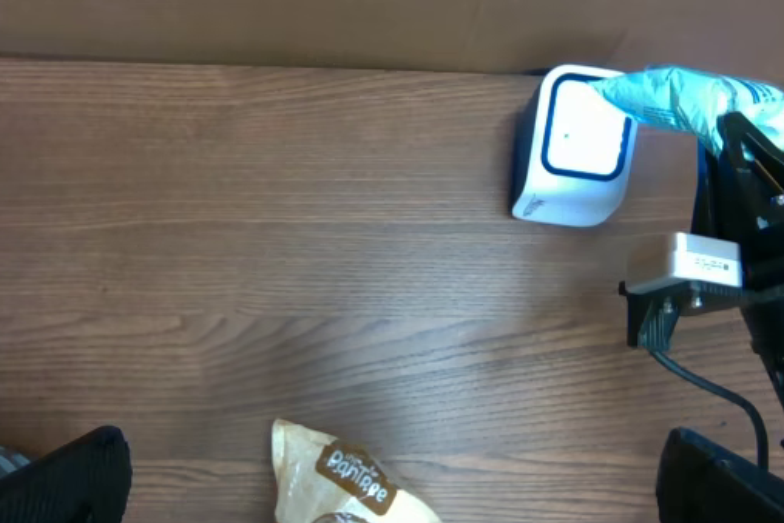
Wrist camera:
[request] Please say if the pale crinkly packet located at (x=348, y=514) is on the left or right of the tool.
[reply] For the pale crinkly packet located at (x=348, y=514), it's left.
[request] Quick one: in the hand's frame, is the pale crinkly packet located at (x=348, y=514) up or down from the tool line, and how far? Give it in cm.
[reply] Should be 25.5 centimetres down.
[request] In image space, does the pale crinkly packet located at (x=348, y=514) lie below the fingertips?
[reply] Yes.
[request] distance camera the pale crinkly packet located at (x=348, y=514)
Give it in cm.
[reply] Approximately 38.0 centimetres.
